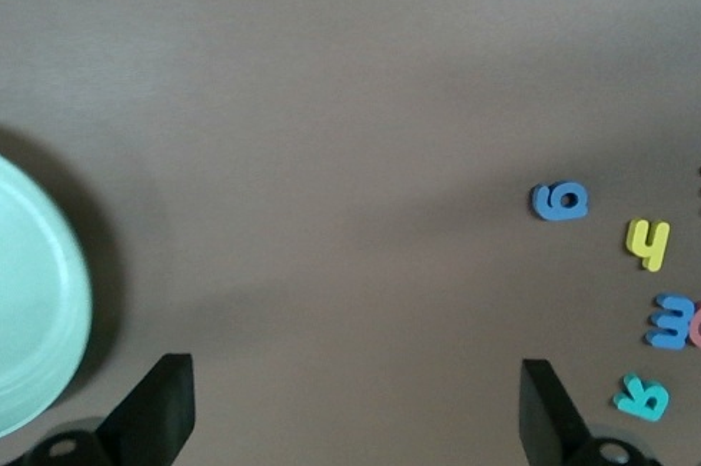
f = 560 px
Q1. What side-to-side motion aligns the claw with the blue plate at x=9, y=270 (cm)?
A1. 22.3 left

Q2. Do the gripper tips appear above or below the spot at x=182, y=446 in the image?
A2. above

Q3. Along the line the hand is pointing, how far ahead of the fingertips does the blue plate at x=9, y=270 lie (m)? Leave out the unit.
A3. 0.168

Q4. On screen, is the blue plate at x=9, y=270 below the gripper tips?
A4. no

